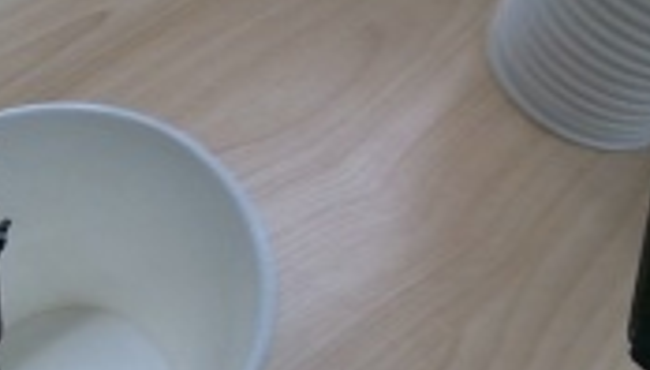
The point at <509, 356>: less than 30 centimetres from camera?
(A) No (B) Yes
(B) Yes
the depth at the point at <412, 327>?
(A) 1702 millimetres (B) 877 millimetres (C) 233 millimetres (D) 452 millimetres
(C) 233 millimetres
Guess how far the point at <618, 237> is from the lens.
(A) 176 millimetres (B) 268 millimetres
(B) 268 millimetres
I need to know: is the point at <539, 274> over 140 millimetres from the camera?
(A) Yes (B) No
(A) Yes
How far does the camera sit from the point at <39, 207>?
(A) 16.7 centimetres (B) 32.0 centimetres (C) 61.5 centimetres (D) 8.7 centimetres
(A) 16.7 centimetres
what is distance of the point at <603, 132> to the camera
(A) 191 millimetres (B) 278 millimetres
(B) 278 millimetres
